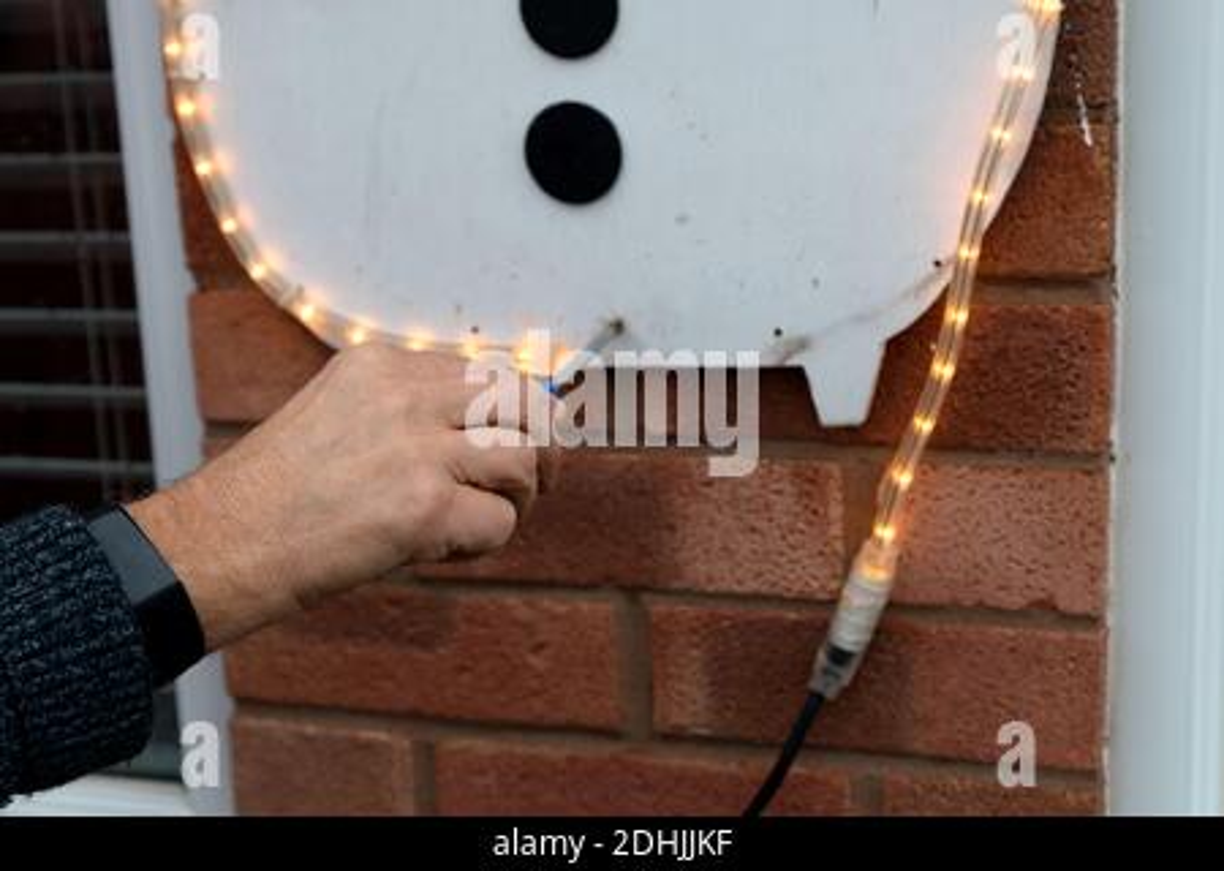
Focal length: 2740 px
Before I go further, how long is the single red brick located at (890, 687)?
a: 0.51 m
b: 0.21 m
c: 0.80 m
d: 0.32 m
b
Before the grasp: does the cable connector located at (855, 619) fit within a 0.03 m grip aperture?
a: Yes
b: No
a
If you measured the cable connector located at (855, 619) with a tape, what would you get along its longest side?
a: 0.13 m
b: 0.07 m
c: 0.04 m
b
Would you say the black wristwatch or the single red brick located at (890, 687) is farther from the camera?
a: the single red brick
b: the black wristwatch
a
